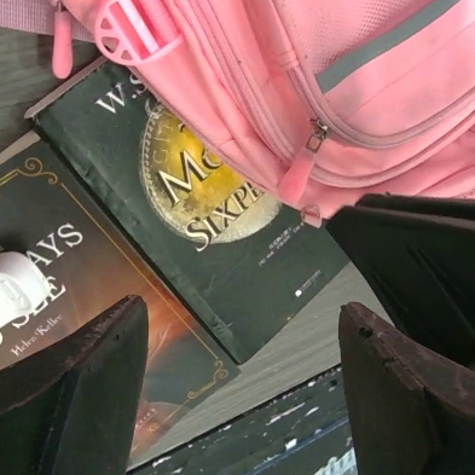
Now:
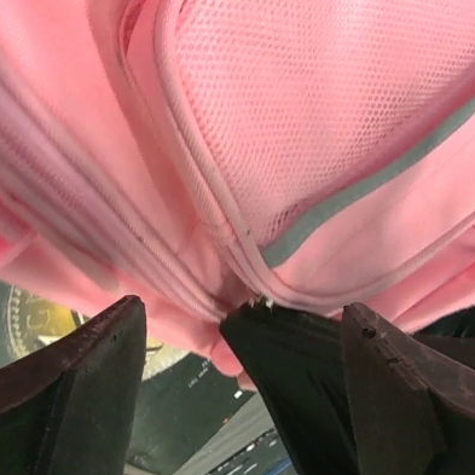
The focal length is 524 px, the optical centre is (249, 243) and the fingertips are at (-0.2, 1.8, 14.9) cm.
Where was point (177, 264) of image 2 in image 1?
[262, 96]
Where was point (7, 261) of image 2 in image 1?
[164, 54]
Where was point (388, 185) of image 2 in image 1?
[398, 50]
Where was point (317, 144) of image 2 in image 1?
[344, 5]
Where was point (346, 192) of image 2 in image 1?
[370, 47]
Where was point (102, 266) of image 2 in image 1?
[217, 79]
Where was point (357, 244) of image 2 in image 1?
[382, 96]
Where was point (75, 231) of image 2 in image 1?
[203, 37]
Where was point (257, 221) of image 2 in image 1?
[311, 54]
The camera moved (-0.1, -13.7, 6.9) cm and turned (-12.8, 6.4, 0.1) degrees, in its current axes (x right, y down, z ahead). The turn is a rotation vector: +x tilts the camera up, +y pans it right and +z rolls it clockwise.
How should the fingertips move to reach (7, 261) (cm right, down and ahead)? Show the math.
Same point in image 1: (164, 54)
Lens distortion: small
Corrected for the turn = (164, 54) rotated by (12.8, -6.4, -0.1) degrees = (88, -100)
Disparity in y = -100 − 261 = -361 px
Pixels from centre = -100 − 243 = -343 px
Depth = (focal length × move down − pixels from centre × move ahead) ÷ disparity = (524 × (-13.7) − (-343) × 6.9) ÷ (-361) = (-7178.8 − (-2366.7)) ÷ (-361) = -4812.1 ÷ (-361) = 13.3 cm
Right of the camera = (x − centre x) × depth ÷ focal length = (7 − 249) × 13.3 ÷ 524 = -6.1 cm
Down from the camera = (y − centre y) × depth ÷ focal length = (261 − 243) × 13.3 ÷ 524 = 0.5 cm
From the fingertips = (right, down, depth) − fingertips = (-6.1, 0.5, 13.3) − (-0.2, 1.8, 14.9) = (-5.9, -1.3, -1.6) cm
Between the fingers? no
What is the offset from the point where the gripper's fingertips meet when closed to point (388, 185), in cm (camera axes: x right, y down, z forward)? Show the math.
Same point in image 1: (398, 50)
Lens distortion: small
Corrected for the turn = (398, 50) rotated by (12.8, -6.4, -0.1) degrees = (349, -90)
Disparity in y = -90 − 185 = -275 px
Pixels from centre = -90 − 243 = -333 px
Depth = (focal length × move down − pixels from centre × move ahead) ÷ disparity = (524 × (-13.7) − (-333) × 6.9) ÷ (-275) = (-7178.8 − (-2297.7)) ÷ (-275) = -4881.1 ÷ (-275) = 17.7 cm
Right of the camera = (x − centre x) × depth ÷ focal length = (388 − 249) × 17.7 ÷ 524 = 4.7 cm
Down from the camera = (y − centre y) × depth ÷ focal length = (185 − 243) × 17.7 ÷ 524 = -2.0 cm
From the fingertips = (right, down, depth) − fingertips = (4.7, -2.0, 17.7) − (-0.2, 1.8, 14.9) = (4.9, -3.8, 2.8) cm
Between the fingers? no
